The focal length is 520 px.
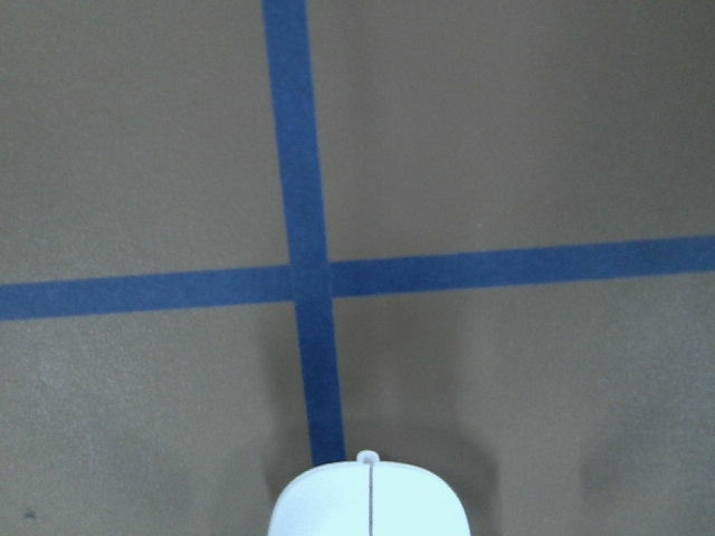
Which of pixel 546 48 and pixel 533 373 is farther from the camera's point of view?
pixel 533 373

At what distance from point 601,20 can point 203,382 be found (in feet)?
0.488

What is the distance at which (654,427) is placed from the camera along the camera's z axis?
0.160 m

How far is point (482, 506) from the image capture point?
166 mm

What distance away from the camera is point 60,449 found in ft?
0.529

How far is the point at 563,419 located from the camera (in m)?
0.159

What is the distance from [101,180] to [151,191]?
1.4cm

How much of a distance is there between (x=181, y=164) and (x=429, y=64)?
7.2 cm

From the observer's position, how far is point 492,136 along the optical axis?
140mm

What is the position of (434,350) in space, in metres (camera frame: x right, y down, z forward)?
(0.023, 0.024, 0.153)

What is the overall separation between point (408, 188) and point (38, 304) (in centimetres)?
11.2

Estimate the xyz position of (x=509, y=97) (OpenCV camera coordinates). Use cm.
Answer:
(4.1, -4.6, 13.8)

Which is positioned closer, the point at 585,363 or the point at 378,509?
the point at 378,509

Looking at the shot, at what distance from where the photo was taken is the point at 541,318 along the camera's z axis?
15.1 centimetres

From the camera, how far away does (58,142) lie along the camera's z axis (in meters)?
0.141

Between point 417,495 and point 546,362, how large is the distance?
55 millimetres

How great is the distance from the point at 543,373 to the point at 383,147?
0.082 m

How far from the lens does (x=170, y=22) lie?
0.432ft

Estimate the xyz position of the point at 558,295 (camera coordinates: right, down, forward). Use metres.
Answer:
(0.058, 0.007, 0.150)

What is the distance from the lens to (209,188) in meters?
0.144
